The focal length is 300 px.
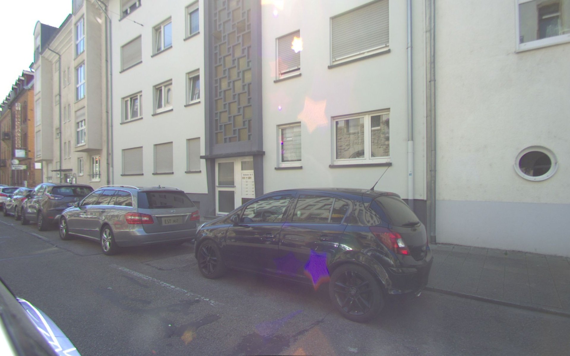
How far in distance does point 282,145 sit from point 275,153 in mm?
385

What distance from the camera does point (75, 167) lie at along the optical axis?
21675 mm

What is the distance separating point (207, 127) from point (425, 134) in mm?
7764

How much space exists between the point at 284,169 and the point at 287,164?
229mm

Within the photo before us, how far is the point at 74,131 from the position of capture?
19.2 m

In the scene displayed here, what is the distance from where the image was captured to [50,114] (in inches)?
1013

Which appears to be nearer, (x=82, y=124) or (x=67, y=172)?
(x=82, y=124)

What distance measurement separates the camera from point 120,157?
16.6 metres

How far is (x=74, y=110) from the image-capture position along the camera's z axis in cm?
1928

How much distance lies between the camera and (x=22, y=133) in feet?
116

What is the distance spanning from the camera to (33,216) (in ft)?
33.4

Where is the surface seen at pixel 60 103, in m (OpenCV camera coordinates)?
(-17.89, -5.76, 24.03)

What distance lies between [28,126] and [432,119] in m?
41.5

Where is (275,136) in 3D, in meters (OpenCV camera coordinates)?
(-0.16, -1.29, 9.70)

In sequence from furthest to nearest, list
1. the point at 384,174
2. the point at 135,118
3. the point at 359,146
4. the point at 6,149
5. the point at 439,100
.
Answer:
the point at 6,149, the point at 135,118, the point at 359,146, the point at 384,174, the point at 439,100

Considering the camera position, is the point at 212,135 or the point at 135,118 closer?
the point at 212,135

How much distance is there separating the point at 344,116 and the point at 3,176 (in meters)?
59.1

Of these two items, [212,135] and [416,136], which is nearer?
[416,136]

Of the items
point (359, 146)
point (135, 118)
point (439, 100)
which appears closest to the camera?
point (439, 100)

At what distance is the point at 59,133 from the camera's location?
2447 centimetres

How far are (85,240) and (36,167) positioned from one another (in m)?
33.7

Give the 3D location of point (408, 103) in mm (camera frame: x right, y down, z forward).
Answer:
(3085, -1736, 7176)

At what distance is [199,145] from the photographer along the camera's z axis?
40.4 feet
